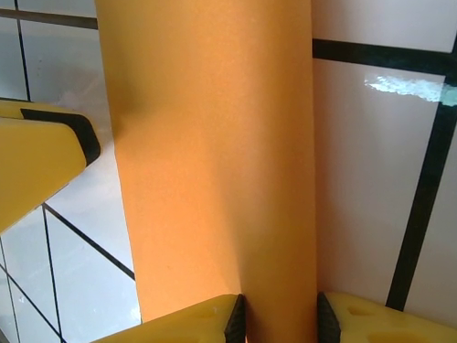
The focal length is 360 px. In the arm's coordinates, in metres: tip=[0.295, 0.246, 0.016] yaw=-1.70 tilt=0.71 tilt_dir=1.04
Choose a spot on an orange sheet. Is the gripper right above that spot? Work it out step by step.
Orange sheet: at (207, 33)
Going straight down, the gripper lands at: (282, 311)
Gap right in the picture: about -0.011 m
Gap up in the picture: about 0.067 m
Picture right, in the arm's axes = (cos(yaw), sin(yaw)) = (cos(-1.70), sin(-1.70)) = (-0.129, -0.992)
Picture up, in the arm's axes = (-sin(yaw), cos(yaw)) = (0.992, -0.129)
Move = gap right * picture right + gap up * picture up = -0.011 * (-0.129, -0.992) + 0.067 * (0.992, -0.129) = (0.068, 0.002) m
Target = tip + move = (0.295, 0.246) + (0.068, 0.002) = (0.363, 0.248) m
Distance to move = sqrt(0.068^2 + 0.002^2) = 0.068 m
Lined up (within 0.02 m)? 0.068 >= 0.02, so no
